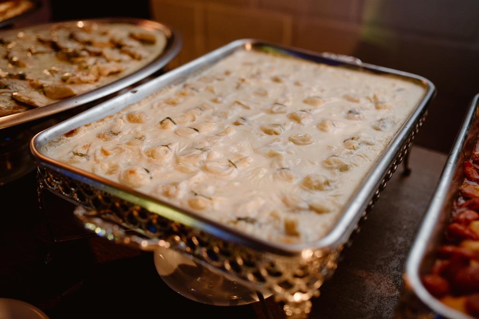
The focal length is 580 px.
the tray handle @ <342, 58> distance from lens ... 36 inches
